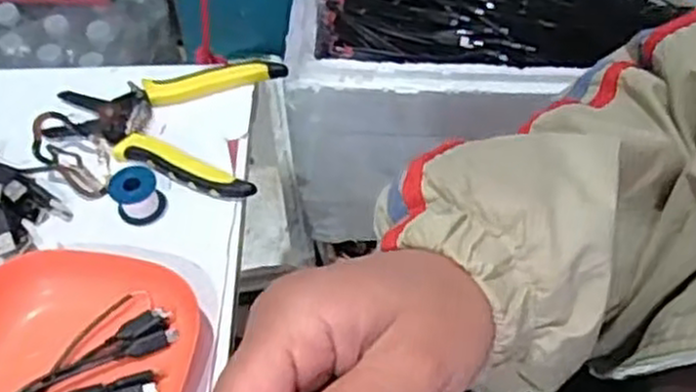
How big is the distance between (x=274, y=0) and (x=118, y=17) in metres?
0.242

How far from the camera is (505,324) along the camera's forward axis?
267mm

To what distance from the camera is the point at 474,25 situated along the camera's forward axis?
67.7 centimetres

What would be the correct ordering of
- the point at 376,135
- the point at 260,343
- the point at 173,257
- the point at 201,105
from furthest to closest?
the point at 376,135 → the point at 201,105 → the point at 173,257 → the point at 260,343

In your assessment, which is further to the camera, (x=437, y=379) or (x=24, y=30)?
(x=24, y=30)

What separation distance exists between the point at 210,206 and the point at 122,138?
8.4 centimetres

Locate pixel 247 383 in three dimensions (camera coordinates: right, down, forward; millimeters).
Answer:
(-30, 56, 230)

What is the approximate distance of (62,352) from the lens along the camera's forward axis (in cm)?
44.6

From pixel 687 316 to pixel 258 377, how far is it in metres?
0.169

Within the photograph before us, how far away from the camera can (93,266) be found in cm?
45.6

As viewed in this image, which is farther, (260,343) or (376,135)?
(376,135)

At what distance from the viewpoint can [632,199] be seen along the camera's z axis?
0.319 m

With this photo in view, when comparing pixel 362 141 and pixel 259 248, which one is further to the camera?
pixel 259 248

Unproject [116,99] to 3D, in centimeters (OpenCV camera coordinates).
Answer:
(-16.4, -6.8, 56.1)

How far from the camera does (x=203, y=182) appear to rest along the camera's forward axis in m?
0.513

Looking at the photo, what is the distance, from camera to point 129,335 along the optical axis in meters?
0.447

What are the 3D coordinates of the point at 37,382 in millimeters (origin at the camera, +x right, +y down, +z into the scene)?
(-169, 102, 426)

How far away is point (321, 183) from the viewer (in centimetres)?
69.5

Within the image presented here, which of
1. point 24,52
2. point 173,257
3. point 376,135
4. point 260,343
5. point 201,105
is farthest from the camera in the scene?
point 24,52

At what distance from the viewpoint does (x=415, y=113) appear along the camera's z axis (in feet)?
2.033

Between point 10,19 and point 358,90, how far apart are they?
2.222 feet

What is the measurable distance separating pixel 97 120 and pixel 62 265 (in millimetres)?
131

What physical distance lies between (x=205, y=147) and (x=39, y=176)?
0.360 feet
